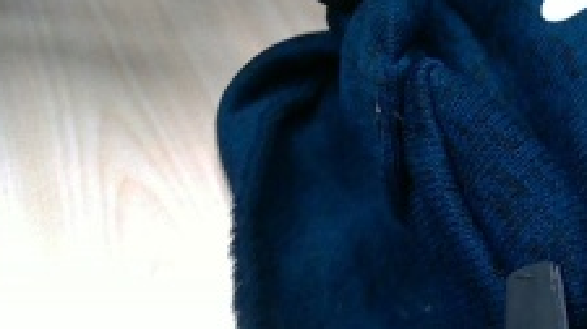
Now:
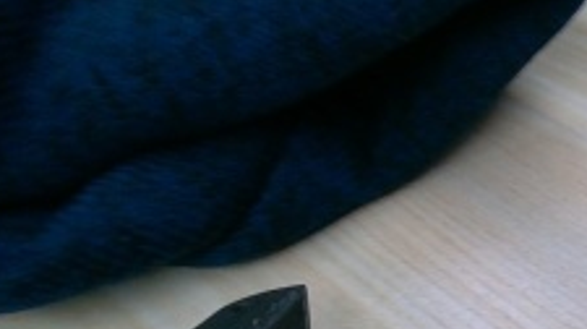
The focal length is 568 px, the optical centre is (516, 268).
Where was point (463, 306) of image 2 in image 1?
out of view
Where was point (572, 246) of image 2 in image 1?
out of view
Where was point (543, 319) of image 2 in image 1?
out of view
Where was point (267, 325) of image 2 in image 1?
on the gripper
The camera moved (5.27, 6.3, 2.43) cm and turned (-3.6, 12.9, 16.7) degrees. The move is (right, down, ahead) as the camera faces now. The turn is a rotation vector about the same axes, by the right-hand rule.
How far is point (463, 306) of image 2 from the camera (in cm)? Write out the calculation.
Same point in image 1: out of view, so can't triangulate
Depth ~ 11.5 cm
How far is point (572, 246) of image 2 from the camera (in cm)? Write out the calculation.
Same point in image 1: out of view, so can't triangulate
Depth ~ 12.1 cm
